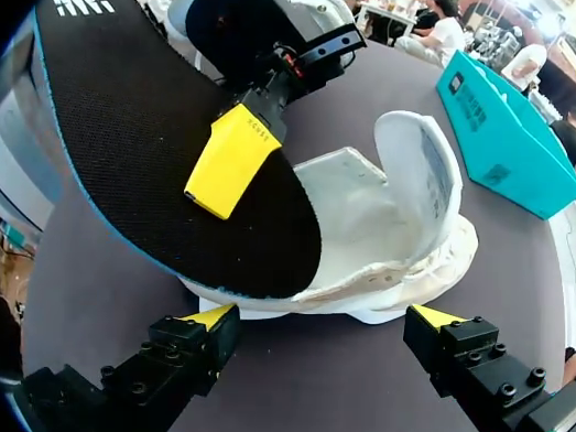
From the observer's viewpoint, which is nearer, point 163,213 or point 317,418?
point 163,213

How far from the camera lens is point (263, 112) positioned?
0.090m

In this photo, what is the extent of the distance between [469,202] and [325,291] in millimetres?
312

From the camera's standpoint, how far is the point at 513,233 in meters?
0.256

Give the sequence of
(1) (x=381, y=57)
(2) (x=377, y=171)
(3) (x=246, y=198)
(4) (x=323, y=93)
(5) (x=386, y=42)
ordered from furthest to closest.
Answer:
1. (5) (x=386, y=42)
2. (1) (x=381, y=57)
3. (4) (x=323, y=93)
4. (2) (x=377, y=171)
5. (3) (x=246, y=198)

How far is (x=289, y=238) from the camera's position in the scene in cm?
11.8

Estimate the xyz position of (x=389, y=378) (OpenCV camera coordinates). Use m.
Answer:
(0.090, 0.155, 0.165)

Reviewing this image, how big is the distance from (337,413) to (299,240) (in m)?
0.169

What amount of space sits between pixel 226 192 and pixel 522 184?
46.6 cm

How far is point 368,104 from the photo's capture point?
363 millimetres

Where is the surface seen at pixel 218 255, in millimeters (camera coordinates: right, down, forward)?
(-27, 15, 85)

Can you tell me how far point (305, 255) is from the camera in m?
0.125

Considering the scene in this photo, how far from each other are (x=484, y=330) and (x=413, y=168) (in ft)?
0.286

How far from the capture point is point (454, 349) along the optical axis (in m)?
0.054

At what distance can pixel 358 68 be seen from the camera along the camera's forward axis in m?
0.441

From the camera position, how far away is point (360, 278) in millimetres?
104

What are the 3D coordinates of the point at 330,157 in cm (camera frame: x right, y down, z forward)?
(2.6, -3.6, 13.8)

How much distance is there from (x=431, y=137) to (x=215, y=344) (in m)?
0.122

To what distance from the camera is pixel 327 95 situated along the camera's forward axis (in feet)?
1.187

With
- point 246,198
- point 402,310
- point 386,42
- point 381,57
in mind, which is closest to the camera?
point 246,198

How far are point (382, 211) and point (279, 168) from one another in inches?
3.05

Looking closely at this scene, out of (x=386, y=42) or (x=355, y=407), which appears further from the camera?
(x=386, y=42)

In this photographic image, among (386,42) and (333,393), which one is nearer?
(333,393)
